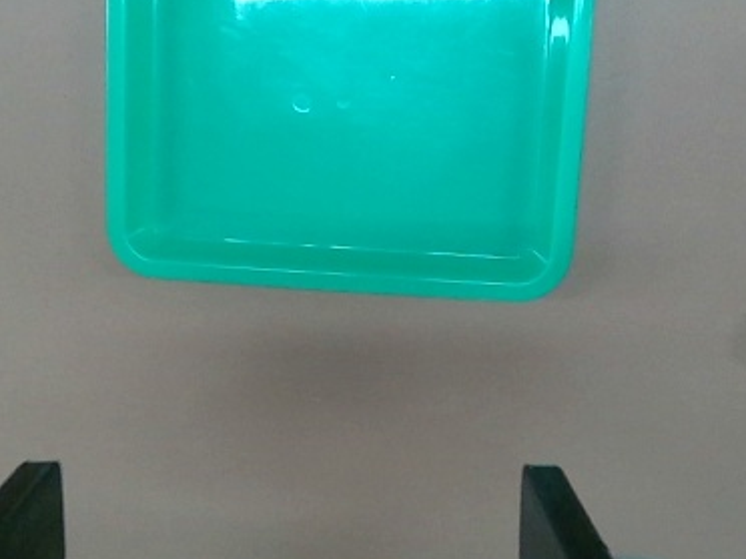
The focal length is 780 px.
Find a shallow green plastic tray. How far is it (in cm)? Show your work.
Location: (347, 89)
Edge pixels: (107, 91), (584, 109)
Size in the image = sqrt((584 - 107)^2 + (109 - 91)^2) = 477 px
Physical size: about 32.8 cm
Distance from the camera = focal length * physical size / size in the image = 780 * 32.8 / 477 = 53.6 cm
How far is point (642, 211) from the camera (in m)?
0.559
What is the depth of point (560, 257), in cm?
53.8
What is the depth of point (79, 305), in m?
0.599
